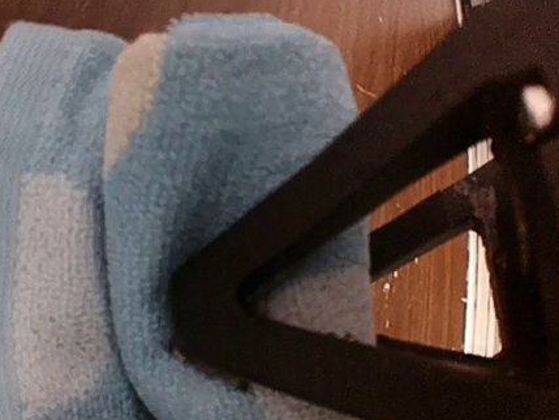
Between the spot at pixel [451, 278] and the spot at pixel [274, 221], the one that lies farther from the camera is the spot at pixel [451, 278].
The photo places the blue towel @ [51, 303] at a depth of 70 millimeters.
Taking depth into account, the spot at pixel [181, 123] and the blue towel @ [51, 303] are 39 millimeters apart.
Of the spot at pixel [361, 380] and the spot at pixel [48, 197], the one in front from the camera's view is the spot at pixel [361, 380].
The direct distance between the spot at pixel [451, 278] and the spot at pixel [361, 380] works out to 195 millimeters.
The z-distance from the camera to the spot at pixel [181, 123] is 71 millimeters.
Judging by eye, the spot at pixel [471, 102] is 54 millimeters from the camera.
